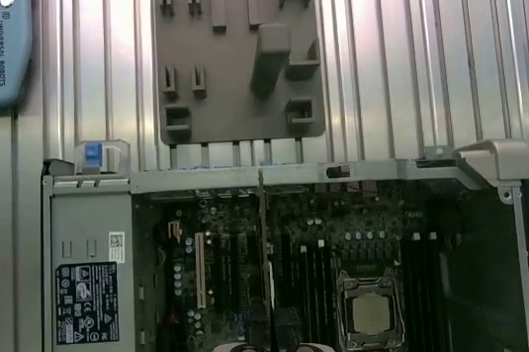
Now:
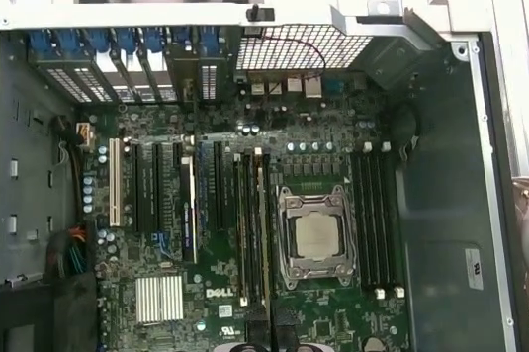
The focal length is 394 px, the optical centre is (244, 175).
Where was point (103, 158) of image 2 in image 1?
[189, 249]
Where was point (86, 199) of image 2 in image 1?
[176, 283]
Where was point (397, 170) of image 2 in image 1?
[442, 253]
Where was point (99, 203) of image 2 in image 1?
[186, 285]
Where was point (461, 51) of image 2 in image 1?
[506, 195]
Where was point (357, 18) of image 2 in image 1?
[417, 162]
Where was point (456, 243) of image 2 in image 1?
[496, 340]
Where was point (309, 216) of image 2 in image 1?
[364, 296]
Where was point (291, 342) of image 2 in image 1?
on the gripper
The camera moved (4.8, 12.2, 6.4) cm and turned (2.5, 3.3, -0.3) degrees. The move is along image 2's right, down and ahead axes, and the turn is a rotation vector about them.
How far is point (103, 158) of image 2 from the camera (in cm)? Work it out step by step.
In image 1: (189, 249)
Lens distortion: small
With the camera's turn undone = (189, 249) rotated by (-2.5, -3.3, 0.3) degrees = (165, 267)
Disparity in y = 267 - 158 = 109 px
Pixels from centre = 267 - 175 = 92 px
Depth = (focal length × move down - pixels from centre × move ahead) / disparity = (394 × 12.2 - 92 × 6.4) / 109 = (4806.8 - 588.8) / 109 = 4218 / 109 = 38.7 cm
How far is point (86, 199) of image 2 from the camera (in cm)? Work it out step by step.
In image 1: (176, 283)
Lens distortion: small
With the camera's turn undone = (176, 283) rotated by (-2.5, -3.3, 0.3) degrees = (151, 303)
Disparity in y = 303 - 199 = 104 px
Pixels from centre = 303 - 175 = 128 px
Depth = (focal length × move down - pixels from centre × move ahead) / disparity = (394 × 12.2 - 128 × 6.4) / 104 = (4806.8 - 819.2) / 104 = 3987.6 / 104 = 38.3 cm
